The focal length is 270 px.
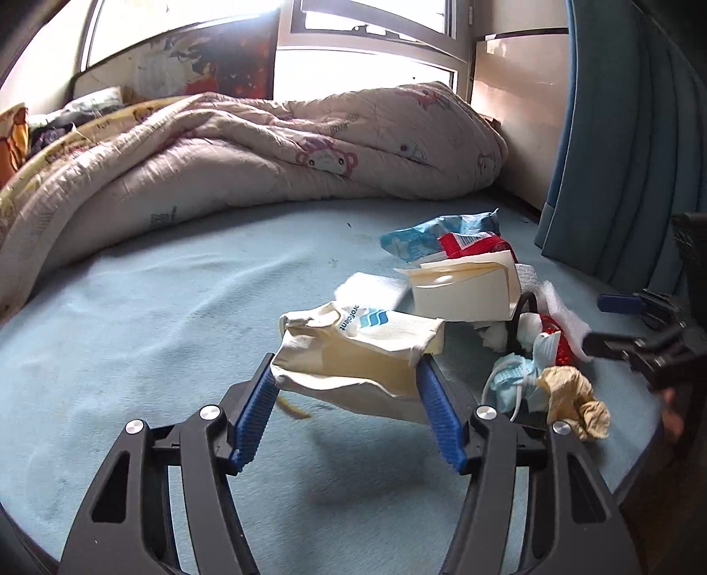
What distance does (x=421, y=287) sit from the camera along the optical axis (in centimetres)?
18.6

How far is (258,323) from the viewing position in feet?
0.670

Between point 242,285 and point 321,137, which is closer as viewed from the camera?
point 242,285

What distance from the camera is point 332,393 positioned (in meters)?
0.101

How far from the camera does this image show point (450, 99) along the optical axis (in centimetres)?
40.6

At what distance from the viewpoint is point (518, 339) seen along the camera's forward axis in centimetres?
16.6

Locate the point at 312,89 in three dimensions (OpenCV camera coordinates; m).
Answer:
(-0.107, -0.576, 0.602)

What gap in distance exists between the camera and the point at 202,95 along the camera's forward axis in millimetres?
387

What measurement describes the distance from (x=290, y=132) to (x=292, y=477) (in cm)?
51.2

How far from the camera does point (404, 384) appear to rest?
102 mm

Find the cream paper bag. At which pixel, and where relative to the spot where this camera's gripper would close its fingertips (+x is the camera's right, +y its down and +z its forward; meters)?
(358, 354), offset (0.003, -0.012, -0.028)

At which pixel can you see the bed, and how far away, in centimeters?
[155,319], 19.4 centimeters

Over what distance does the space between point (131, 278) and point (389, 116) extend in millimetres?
483

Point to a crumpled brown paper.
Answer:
(575, 398)

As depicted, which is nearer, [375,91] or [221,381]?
[221,381]

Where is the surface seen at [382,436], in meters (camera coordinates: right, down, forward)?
(0.018, 0.077, 0.135)

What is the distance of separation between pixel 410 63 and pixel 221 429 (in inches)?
37.80

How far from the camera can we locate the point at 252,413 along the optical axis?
0.077 m

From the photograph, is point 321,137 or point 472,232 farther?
point 321,137
